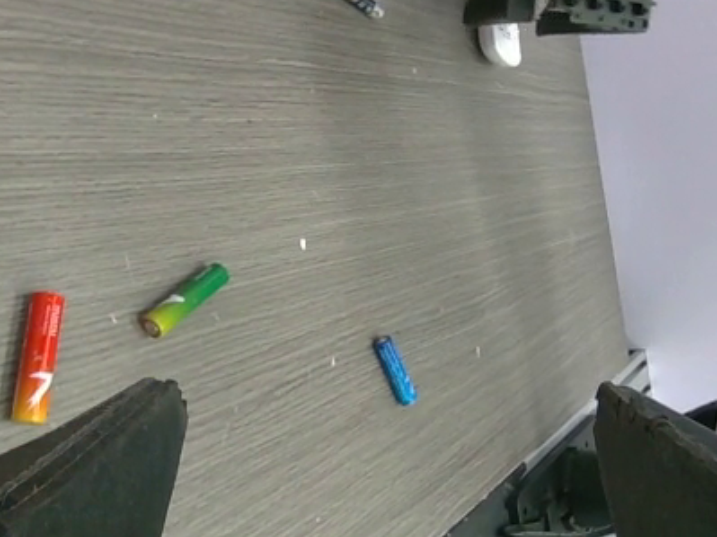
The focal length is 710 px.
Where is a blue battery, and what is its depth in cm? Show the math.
Pixel: (392, 365)
Edges: (381, 339), (409, 403)
Size in the image = sqrt((409 - 381)**2 + (403 - 339)**2) = 70 px
True size ~ 4.1 cm
Depth = focal length * true size / size in the image = 710 * 4.1 / 70 = 41.6 cm
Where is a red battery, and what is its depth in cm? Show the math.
Pixel: (45, 313)
Edges: (28, 423), (48, 292)
Size in the image = sqrt((48 - 28)**2 + (423 - 292)**2) = 133 px
True size ~ 4.3 cm
Depth = focal length * true size / size in the image = 710 * 4.3 / 133 = 23.0 cm
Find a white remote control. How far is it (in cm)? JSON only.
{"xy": [500, 44], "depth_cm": 54.2}
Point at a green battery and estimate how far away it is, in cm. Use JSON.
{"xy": [160, 320], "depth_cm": 26.4}
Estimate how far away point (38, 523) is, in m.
0.09
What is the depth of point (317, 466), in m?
0.34
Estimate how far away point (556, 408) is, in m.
0.60
